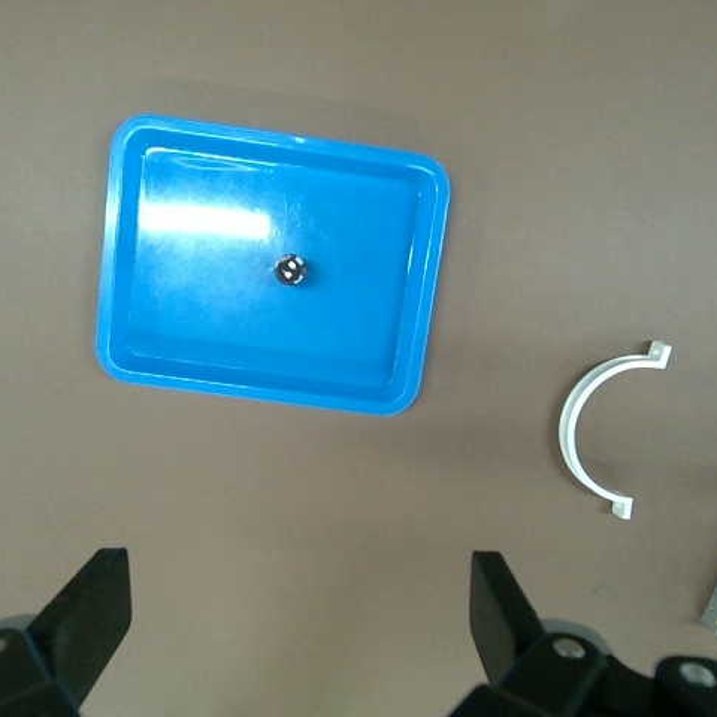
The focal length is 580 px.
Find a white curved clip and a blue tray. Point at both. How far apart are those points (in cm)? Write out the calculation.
White curved clip: at (657, 351), depth: about 61.3 cm
Blue tray: at (269, 260), depth: about 60.2 cm
Offset across the image: about 42.2 cm
Depth offset = 61.3 - 60.2 = 1.1 cm
Straight-line distance = sqrt(offset across the image^2 + depth offset^2) = sqrt(42.2^2 + 1.1^2) = 42.2 cm
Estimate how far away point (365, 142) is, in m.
0.587
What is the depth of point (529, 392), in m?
0.634
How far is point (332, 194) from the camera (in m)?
0.593
